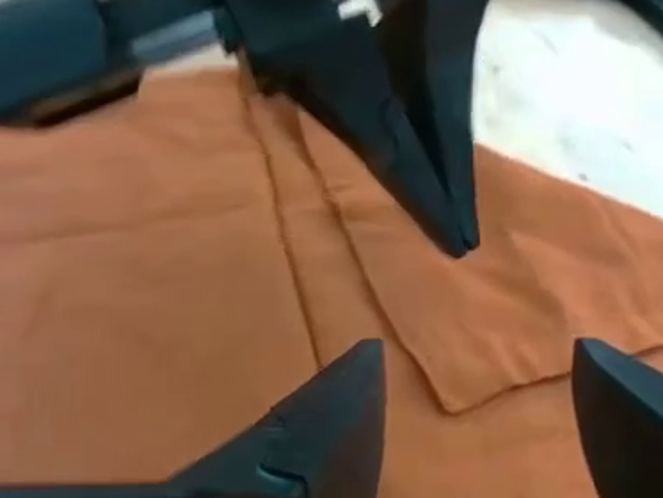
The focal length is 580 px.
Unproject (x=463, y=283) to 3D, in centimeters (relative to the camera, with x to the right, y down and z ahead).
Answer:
(4.9, 1.3, 21.1)

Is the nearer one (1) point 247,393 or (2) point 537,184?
(1) point 247,393

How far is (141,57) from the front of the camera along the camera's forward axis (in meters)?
0.144

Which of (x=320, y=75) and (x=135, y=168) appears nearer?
(x=320, y=75)

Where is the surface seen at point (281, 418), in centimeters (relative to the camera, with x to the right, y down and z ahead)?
(-0.6, 2.1, 7.3)

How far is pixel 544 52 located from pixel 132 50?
322mm

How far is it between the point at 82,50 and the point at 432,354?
0.126m

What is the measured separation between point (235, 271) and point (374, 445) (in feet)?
0.413

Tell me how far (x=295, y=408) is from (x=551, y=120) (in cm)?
28.7

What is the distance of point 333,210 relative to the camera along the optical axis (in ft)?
0.777

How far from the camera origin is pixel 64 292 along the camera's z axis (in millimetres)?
198

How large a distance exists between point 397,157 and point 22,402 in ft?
0.395

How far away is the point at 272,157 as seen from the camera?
257mm

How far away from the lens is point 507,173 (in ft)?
0.851

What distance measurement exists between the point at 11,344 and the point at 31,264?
33 millimetres

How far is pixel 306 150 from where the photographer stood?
0.262 metres

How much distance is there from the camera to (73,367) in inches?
6.97

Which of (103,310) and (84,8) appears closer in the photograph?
(84,8)

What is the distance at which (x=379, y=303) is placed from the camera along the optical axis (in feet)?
0.661

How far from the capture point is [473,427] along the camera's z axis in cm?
16.7

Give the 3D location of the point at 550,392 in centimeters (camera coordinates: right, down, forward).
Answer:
(7.1, 4.7, 17.8)

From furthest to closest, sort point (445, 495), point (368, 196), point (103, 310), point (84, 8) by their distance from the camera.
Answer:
1. point (368, 196)
2. point (103, 310)
3. point (445, 495)
4. point (84, 8)

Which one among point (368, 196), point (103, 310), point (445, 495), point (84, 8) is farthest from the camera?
point (368, 196)
